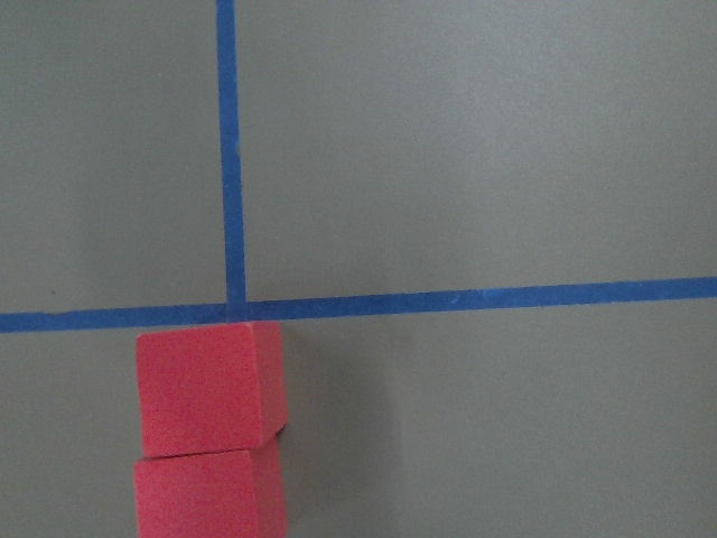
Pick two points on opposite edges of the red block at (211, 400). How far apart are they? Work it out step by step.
Physical size ≈ 5.0 cm
Edge pixels: (206, 328), (216, 450)
Size in pixels = √((216 - 206)² + (450 - 328)²) = 122 px
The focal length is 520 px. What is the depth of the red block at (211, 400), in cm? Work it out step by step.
Distance = focal length × physical size / size in pixels = 520 × 5.0 / 122 = 21.3 cm
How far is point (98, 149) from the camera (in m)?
0.276
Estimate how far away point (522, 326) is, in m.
0.253
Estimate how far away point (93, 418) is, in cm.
26.3
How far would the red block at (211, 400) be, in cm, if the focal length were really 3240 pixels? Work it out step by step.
Distance = focal length × physical size / size in pixels = 3240 × 5.0 / 122 = 132.8 cm
